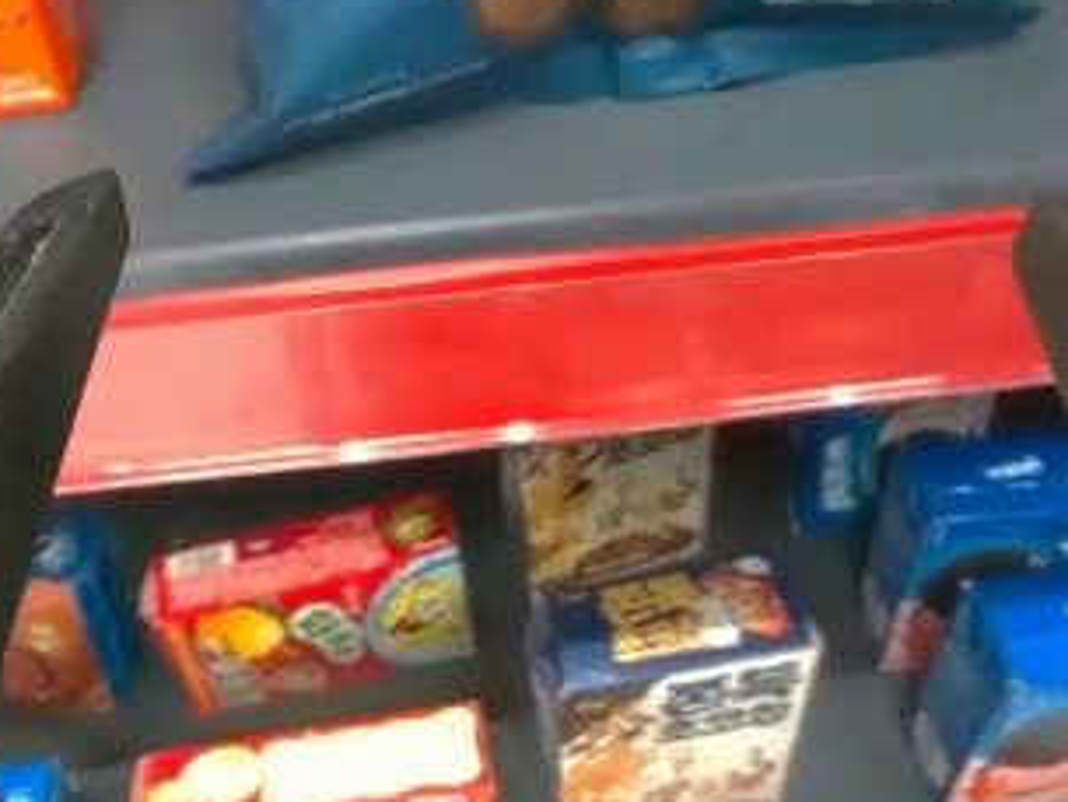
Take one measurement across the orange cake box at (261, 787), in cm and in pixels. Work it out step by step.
Real size ≈ 15.8 cm
Edges: (134, 787), (495, 787)
Size in pixels = 495 - 134 = 361 px
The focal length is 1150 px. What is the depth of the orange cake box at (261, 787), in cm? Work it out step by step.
Distance = focal length · real size / size in pixels = 1150 · 15.8 / 361 = 50.3 cm
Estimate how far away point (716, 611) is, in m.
0.469
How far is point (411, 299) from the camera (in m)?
0.245
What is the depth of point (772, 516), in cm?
66.5
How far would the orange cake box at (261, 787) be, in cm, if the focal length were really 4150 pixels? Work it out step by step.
Distance = focal length · real size / size in pixels = 4150 · 15.8 / 361 = 181.6 cm
